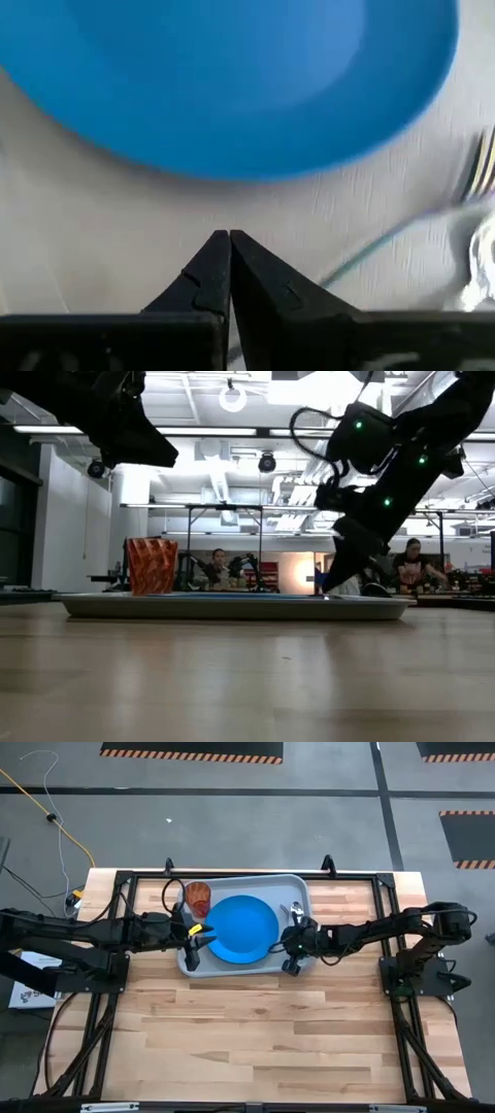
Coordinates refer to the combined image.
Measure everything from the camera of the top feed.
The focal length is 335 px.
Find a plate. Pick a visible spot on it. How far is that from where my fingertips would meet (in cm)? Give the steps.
Where the fingertips would meet: pixel (232, 243), depth ≈ 10.9 cm
Plate: pixel (215, 71), depth ≈ 16.9 cm
Forward = object depth − fingertip depth = 16.9 − 10.9 = 6.0 cm
Right of the fingertips ≈ -0.3 cm
Down from the fingertips ≈ -7.7 cm
Distance = √(forward² + right² + down²) = √(6.0² + (-0.3)² + (-7.7)²) = 9.8 cm
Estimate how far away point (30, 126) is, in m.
0.15
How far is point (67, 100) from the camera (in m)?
0.14
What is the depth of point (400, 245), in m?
0.15
